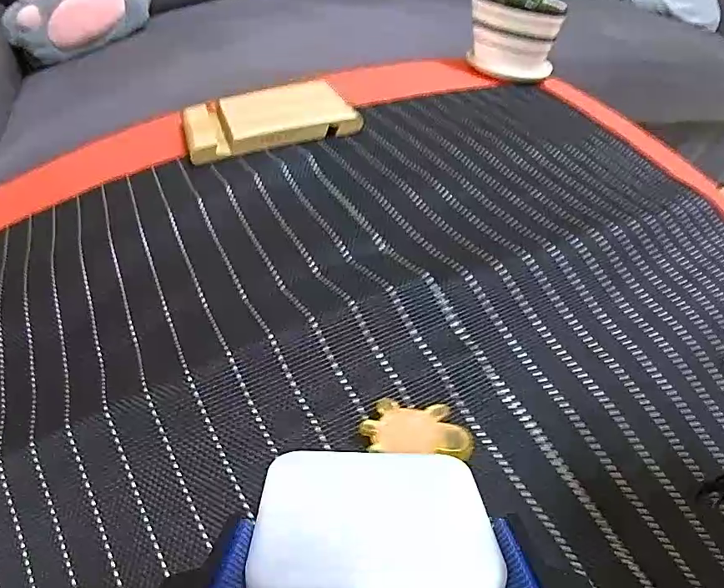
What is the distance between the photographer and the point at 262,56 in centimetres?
61.3

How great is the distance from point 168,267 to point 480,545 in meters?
0.23

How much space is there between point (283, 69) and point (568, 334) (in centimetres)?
48.7

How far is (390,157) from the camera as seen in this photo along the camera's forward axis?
1.167ft

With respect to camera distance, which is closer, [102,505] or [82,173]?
[102,505]

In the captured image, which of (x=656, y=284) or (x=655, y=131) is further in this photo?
(x=655, y=131)

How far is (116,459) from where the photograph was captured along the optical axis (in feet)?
0.62

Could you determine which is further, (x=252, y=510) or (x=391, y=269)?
(x=391, y=269)

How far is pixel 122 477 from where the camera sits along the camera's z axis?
18.5 centimetres

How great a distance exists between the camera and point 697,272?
0.951 feet

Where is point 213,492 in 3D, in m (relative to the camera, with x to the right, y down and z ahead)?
(-0.059, 0.076, 0.184)

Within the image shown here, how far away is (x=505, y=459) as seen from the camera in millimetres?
197

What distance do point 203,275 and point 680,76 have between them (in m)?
1.08

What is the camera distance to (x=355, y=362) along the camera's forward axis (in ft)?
0.74

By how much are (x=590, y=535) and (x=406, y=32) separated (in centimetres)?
71.8

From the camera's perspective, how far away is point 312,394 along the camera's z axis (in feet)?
0.70

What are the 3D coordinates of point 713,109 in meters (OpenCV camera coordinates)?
(0.830, -0.501, 0.982)

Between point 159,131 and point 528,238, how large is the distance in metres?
0.30

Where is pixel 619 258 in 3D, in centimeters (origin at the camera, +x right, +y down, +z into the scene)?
(15.6, -2.8, 28.8)

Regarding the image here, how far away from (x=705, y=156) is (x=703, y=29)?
1.688 feet

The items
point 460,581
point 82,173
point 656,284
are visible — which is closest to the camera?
point 460,581

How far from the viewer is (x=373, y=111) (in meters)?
0.41

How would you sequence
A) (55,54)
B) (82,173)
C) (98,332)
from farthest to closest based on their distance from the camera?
(55,54) > (82,173) > (98,332)
